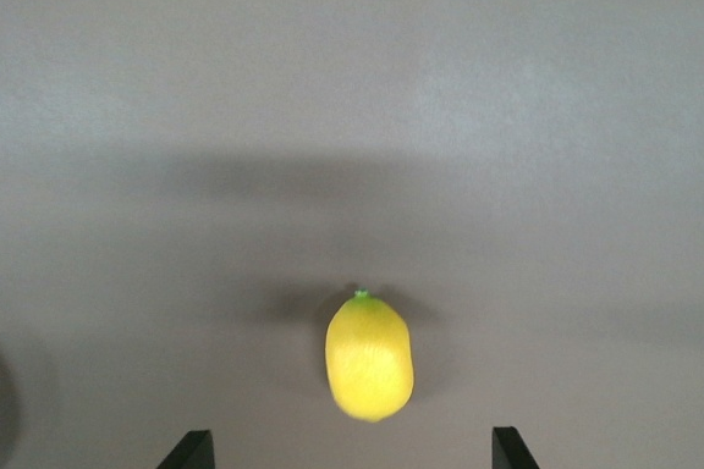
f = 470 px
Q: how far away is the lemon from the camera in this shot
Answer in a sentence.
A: It's roughly 300 mm from the lens.
